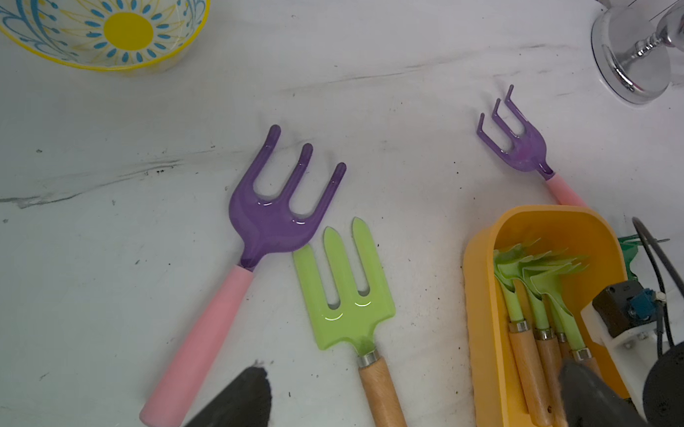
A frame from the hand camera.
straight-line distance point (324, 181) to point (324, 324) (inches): 4.6
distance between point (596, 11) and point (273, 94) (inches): 20.2
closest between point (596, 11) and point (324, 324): point (324, 324)
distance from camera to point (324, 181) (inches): 12.3
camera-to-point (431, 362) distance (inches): 12.1
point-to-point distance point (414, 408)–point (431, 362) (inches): 1.5
